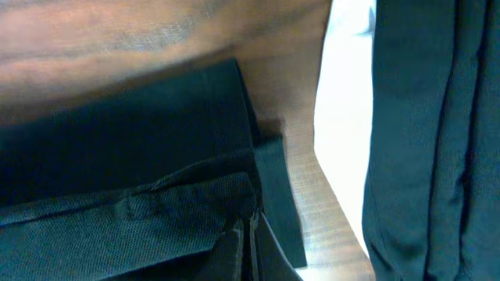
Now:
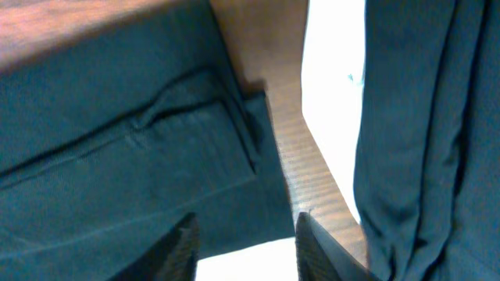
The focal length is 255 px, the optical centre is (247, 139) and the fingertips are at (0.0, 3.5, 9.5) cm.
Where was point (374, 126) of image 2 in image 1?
[381, 165]
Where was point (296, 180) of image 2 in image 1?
[308, 212]
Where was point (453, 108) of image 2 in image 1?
[456, 152]
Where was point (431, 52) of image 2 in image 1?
[433, 101]
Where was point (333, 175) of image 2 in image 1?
[343, 209]
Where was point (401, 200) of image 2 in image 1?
[408, 235]
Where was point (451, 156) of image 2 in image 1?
[455, 195]
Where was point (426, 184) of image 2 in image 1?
[433, 222]
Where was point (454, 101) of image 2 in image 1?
[456, 145]
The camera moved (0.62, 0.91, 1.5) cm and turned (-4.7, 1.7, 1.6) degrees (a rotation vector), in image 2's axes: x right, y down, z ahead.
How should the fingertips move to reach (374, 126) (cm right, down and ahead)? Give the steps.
Same point in image 1: (381, 165)
Lens distortion: small, but there's too little parallax to triangulate reliably
Depth by eye ≈ 15.1 cm
Right of the camera = (x - centre x) * depth / focal length = (374 - 247) * 15.1 / 255 = 7.5 cm
Down from the camera = (y - centre y) * depth / focal length = (126 - 139) * 15.1 / 255 = -0.8 cm
From the fingertips = (right, down, depth) - fingertips = (7.5, -0.8, 15.1) - (0.0, 3.5, 9.5) = (7.5, -4.3, 5.6) cm
Between the fingers? no
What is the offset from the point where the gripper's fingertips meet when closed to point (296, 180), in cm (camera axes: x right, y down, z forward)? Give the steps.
Same point in image 1: (308, 212)
Lens distortion: small
Without the rotation = (308, 212) rotated by (4.7, -1.7, -1.6) degrees = (301, 188)
Disparity in y = 188 - 180 = 8 px, too small to triangulate
Depth by eye ≈ 17.5 cm
Right of the camera = (x - centre x) * depth / focal length = (296 - 247) * 17.5 / 255 = 3.4 cm
Down from the camera = (y - centre y) * depth / focal length = (180 - 139) * 17.5 / 255 = 2.8 cm
From the fingertips = (right, down, depth) - fingertips = (3.4, 2.8, 17.5) - (0.0, 3.5, 9.5) = (3.4, -0.7, 8.0) cm
Between the fingers? no
